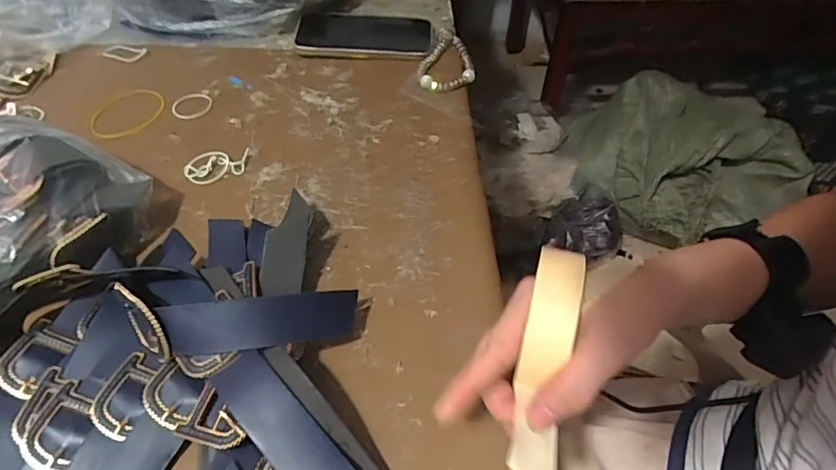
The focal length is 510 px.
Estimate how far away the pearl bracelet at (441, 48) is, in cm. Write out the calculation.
Edge pixels: (443, 28), (443, 92)
Physical size: about 7.2 cm
Size in the image = 92 - 28 = 64 px
Depth = focal length * physical size / size in the image = 510 * 7.2 / 64 = 57.4 cm
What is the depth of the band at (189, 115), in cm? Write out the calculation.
Edge pixels: (171, 112), (212, 100)
Physical size: about 4.5 cm
Size in the image = sqrt((212 - 171)^2 + (112 - 100)^2) = 43 px
Depth = focal length * physical size / size in the image = 510 * 4.5 / 43 = 53.4 cm
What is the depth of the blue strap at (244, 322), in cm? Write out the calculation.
Edge pixels: (165, 332), (355, 313)
Physical size: about 12.3 cm
Size in the image = sqrt((355 - 165)^2 + (332 - 313)^2) = 191 px
Depth = focal length * physical size / size in the image = 510 * 12.3 / 191 = 32.8 cm
